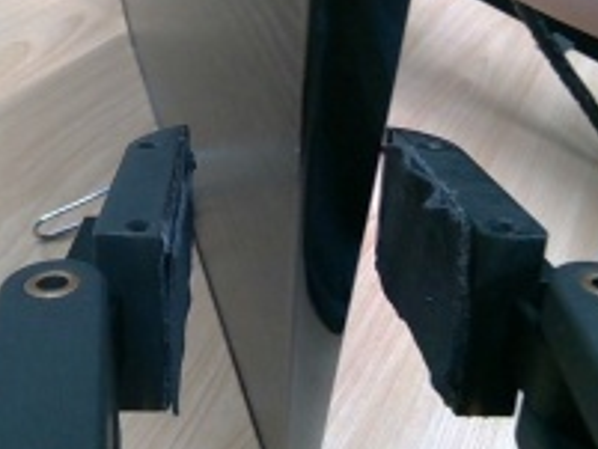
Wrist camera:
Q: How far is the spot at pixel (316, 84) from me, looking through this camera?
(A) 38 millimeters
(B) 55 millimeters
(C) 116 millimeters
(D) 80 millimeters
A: (D) 80 millimeters
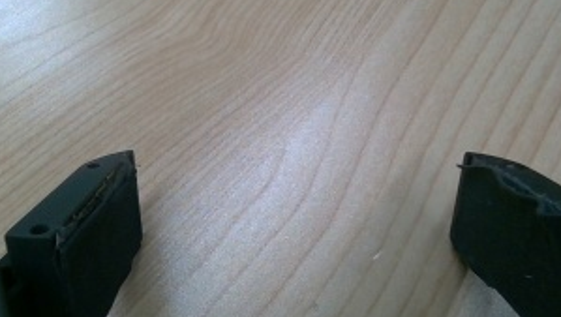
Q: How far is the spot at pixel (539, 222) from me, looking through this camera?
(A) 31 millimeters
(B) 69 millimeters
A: (B) 69 millimeters
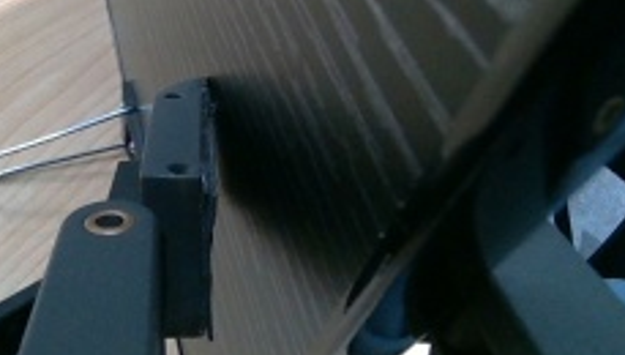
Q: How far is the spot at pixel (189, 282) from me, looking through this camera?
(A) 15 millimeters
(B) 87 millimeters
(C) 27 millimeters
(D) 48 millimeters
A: (B) 87 millimeters
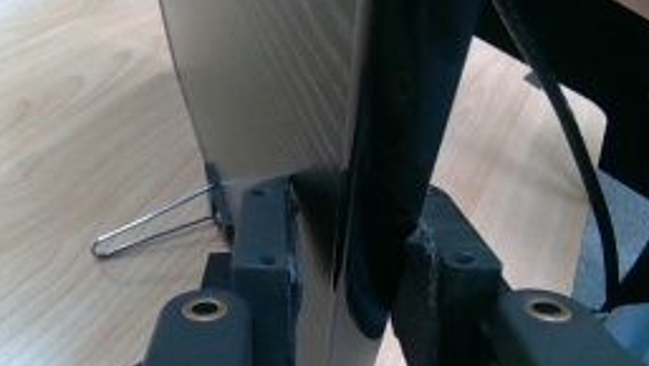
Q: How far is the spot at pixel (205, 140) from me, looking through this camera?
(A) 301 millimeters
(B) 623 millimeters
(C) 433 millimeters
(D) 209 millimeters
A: (A) 301 millimeters
